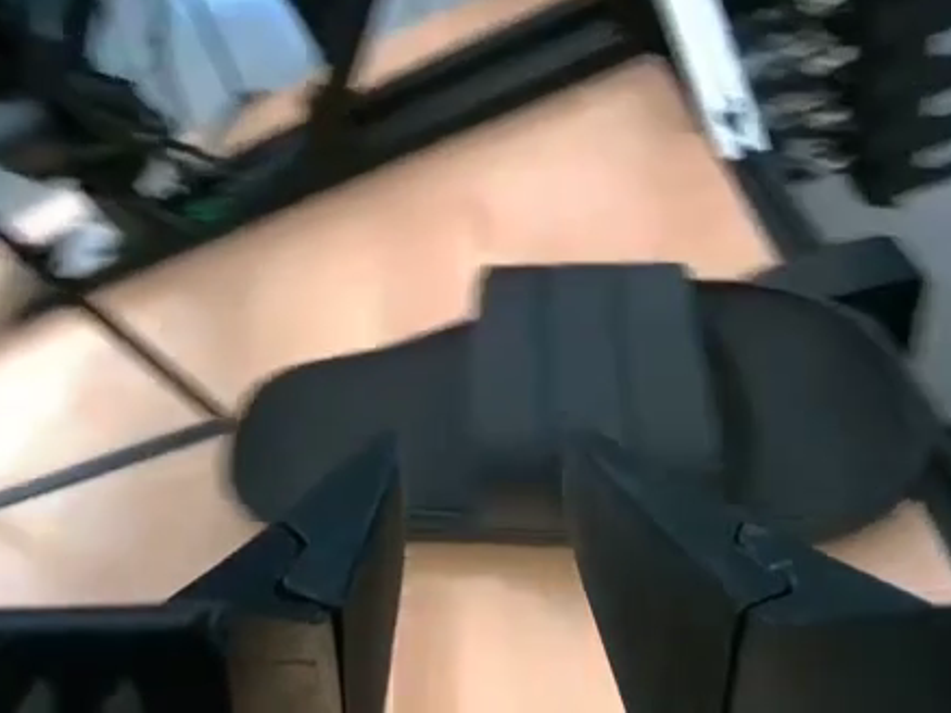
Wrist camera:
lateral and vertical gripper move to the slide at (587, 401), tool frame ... Right: 0.041 metres, down: 0.038 metres
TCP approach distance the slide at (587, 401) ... 0.097 metres
